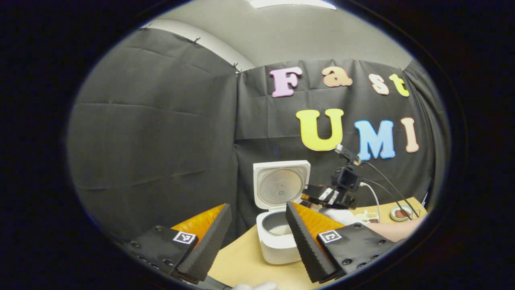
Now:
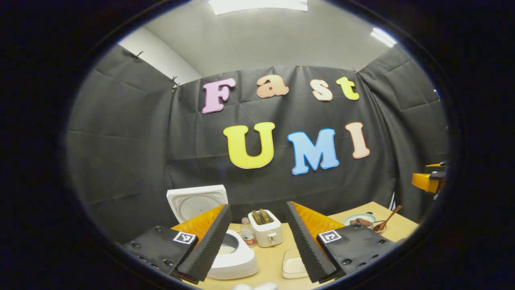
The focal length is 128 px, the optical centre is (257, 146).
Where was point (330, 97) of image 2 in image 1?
[387, 92]
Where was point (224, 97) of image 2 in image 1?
[293, 84]
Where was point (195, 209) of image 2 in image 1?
[276, 184]
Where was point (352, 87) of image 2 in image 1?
[402, 84]
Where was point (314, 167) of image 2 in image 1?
[375, 156]
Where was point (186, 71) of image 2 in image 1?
[240, 60]
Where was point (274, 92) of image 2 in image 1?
[340, 82]
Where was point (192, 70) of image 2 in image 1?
[245, 60]
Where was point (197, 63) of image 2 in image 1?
[250, 53]
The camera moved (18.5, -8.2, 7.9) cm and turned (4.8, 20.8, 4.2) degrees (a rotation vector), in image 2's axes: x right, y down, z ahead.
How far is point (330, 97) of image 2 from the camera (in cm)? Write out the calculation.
Same point in image 1: (387, 92)
Lens distortion: too large to triangulate
Estimated depth ≈ 89.5 cm
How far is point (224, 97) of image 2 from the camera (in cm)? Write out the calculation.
Same point in image 1: (293, 84)
Lens distortion: too large to triangulate
Estimated depth ≈ 100.5 cm
